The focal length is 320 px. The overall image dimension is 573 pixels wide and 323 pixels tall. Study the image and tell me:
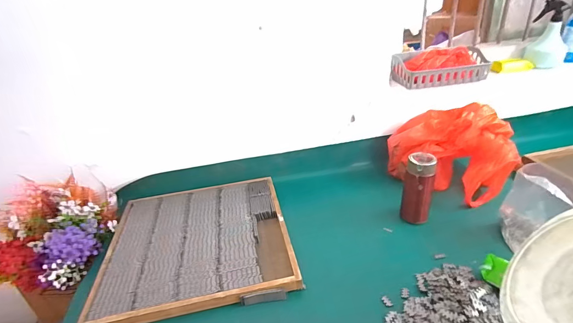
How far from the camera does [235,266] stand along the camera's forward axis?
64.7cm

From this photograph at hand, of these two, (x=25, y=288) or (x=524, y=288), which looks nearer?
(x=524, y=288)

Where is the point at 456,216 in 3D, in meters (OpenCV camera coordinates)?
(0.441, 0.143, 0.842)

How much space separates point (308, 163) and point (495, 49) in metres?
0.737

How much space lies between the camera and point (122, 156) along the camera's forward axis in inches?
35.36

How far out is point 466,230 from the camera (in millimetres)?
825

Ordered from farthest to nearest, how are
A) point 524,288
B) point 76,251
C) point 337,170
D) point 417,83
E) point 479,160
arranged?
point 337,170 > point 417,83 > point 479,160 > point 76,251 > point 524,288

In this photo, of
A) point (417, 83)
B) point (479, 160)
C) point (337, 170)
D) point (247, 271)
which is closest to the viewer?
point (247, 271)

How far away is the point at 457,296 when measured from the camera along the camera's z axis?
551 millimetres

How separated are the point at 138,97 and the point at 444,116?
86.3 centimetres

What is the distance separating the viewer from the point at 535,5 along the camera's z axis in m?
1.056

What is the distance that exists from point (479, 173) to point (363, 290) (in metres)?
0.406

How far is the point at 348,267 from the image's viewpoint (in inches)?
25.86

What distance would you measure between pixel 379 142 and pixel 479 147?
27.8 cm

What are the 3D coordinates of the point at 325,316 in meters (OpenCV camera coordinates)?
(0.068, 0.269, 0.562)

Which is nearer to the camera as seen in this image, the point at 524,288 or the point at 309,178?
the point at 524,288

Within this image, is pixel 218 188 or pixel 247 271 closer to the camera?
pixel 247 271

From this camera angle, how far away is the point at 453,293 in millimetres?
560

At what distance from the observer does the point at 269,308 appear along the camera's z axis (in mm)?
574

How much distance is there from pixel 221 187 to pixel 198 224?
16.8cm

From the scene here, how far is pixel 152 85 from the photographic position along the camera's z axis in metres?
0.964

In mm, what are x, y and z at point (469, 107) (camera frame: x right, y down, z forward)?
(459, -136, 813)

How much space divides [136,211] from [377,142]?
71.6 centimetres
